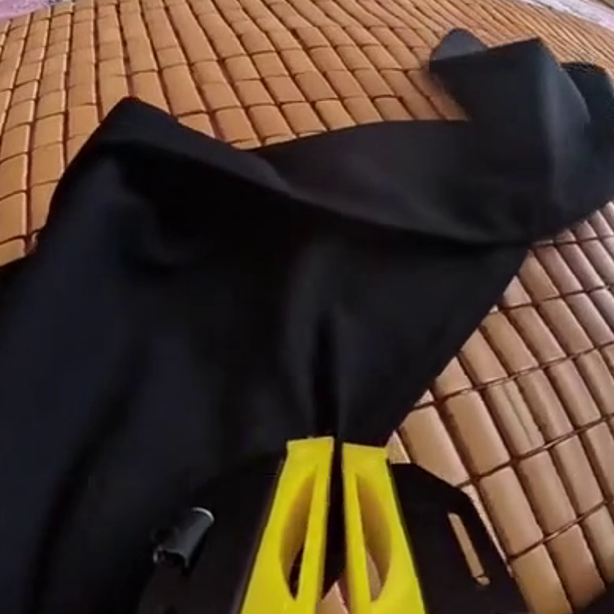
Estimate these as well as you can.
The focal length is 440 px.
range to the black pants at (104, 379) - 170 millimetres
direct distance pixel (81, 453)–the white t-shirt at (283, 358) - white t-shirt not visible
